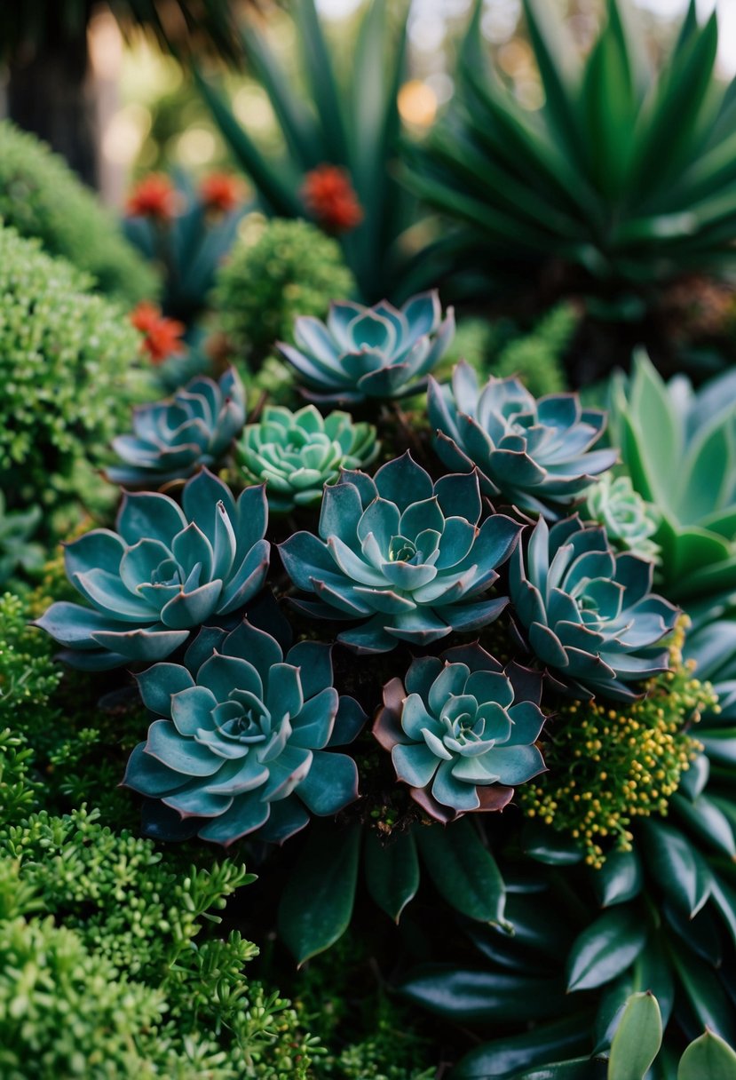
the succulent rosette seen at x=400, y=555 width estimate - 14.5 cm
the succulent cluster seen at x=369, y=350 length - 12.1 cm
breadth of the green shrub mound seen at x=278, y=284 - 14.7 cm
